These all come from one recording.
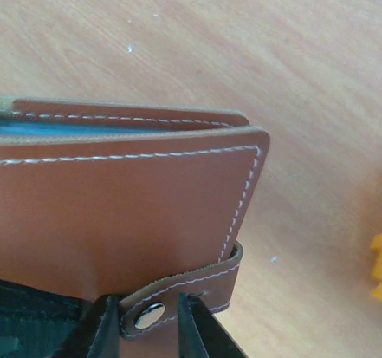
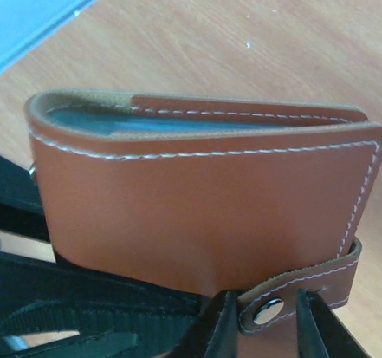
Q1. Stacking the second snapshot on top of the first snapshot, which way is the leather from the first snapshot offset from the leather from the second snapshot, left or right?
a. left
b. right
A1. a.

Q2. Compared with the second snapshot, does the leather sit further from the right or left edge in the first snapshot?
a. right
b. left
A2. a.

